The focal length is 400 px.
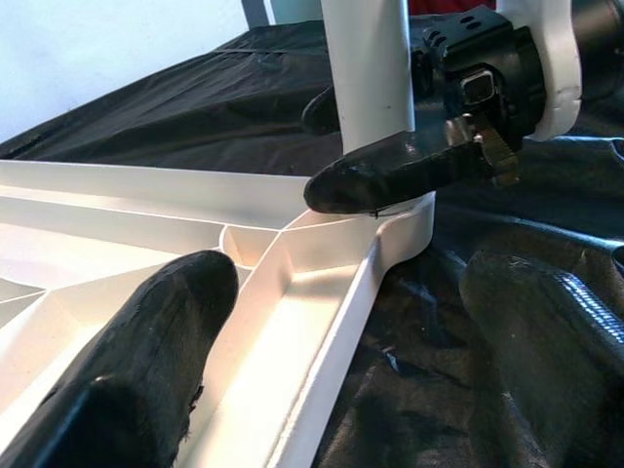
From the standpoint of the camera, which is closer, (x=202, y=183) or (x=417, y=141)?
(x=417, y=141)

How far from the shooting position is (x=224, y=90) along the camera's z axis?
0.500m

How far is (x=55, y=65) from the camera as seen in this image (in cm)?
56.0

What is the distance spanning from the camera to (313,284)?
197mm

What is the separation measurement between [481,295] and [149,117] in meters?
0.485

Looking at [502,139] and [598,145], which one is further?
[598,145]

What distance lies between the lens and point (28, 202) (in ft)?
0.969

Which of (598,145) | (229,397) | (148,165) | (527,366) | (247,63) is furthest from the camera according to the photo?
(247,63)

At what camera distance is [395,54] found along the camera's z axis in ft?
0.546

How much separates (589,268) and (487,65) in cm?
10.2

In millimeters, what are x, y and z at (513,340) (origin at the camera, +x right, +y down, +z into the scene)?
(40, 22, 81)

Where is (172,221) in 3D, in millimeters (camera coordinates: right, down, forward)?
(-85, -8, 232)

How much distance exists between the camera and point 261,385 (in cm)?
16.0

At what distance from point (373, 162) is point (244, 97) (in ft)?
1.044

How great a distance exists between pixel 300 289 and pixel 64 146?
0.429 metres

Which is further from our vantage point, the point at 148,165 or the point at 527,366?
the point at 148,165

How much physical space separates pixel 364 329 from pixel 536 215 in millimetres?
115

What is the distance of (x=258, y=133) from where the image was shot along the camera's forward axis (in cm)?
38.0

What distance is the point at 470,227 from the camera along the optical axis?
0.703ft

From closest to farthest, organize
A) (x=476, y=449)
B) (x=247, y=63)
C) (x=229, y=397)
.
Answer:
(x=476, y=449), (x=229, y=397), (x=247, y=63)

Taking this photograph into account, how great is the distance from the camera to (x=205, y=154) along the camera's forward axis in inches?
14.79

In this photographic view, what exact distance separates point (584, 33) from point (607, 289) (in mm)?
104

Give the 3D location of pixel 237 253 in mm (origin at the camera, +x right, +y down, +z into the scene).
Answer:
(-43, 10, 217)
